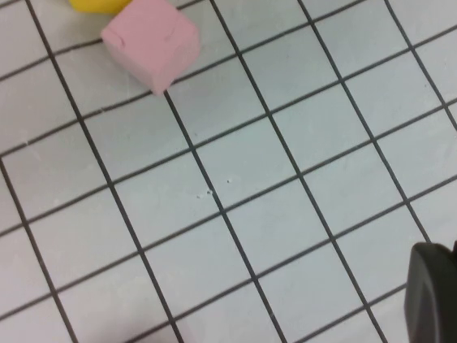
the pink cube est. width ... 43 millimeters
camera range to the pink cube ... 249 millimeters
